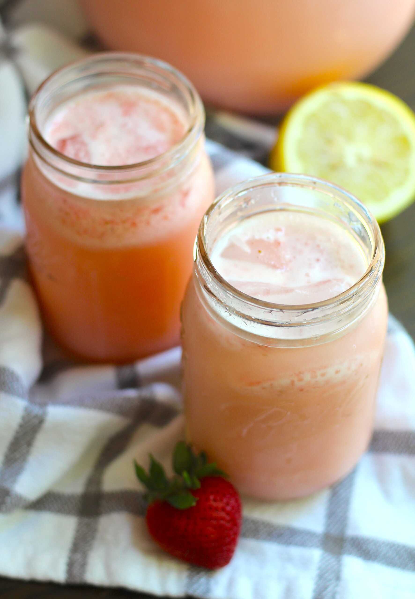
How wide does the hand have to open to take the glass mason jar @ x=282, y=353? 0.077 m.
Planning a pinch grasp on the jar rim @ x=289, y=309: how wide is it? 0.069 m.
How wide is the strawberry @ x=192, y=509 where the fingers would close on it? 0.039 m.
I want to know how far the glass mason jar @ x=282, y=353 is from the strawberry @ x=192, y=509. 0.083 m.
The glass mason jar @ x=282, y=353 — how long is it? 0.126 m.
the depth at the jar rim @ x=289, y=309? 0.384 m.
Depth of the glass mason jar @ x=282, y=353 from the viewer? 0.405 m.
